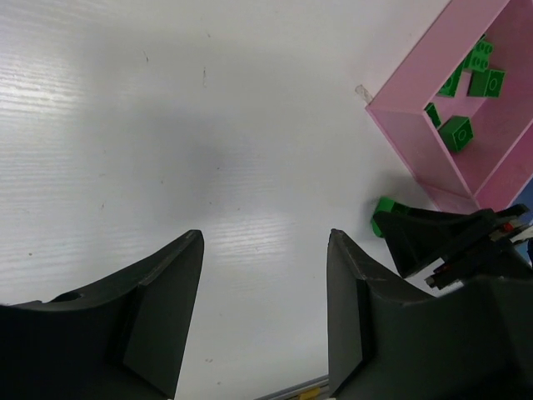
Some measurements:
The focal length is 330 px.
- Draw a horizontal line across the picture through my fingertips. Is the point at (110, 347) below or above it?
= below
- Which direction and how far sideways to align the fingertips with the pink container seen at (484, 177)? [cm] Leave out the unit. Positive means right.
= 25.7
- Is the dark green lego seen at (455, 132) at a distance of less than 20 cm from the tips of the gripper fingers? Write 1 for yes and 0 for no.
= 0
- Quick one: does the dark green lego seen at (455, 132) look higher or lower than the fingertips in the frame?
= higher
